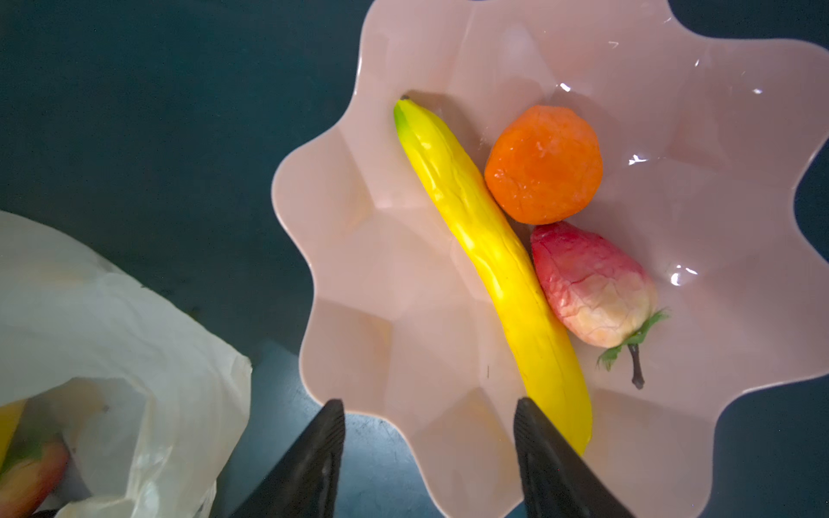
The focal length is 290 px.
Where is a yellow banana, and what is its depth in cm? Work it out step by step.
Location: (447, 171)
Edges: (416, 104), (587, 442)
Size in pixels = sqrt((587 - 416)^2 + (442 - 104)^2) = 379 px
Real size ≈ 18.3 cm
Depth = focal length * real size / size in pixels = 290 * 18.3 / 379 = 14.0 cm
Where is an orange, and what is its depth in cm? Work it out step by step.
Location: (542, 175)
Edges: (507, 127), (585, 206)
Size in pixels = sqrt((585 - 507)^2 + (206 - 127)^2) = 111 px
Real size ≈ 5.5 cm
Depth = focal length * real size / size in pixels = 290 * 5.5 / 111 = 14.4 cm
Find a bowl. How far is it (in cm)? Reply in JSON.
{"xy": [706, 114], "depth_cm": 13.6}
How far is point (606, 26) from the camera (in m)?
0.139
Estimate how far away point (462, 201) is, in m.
0.157
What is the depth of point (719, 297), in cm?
14.2
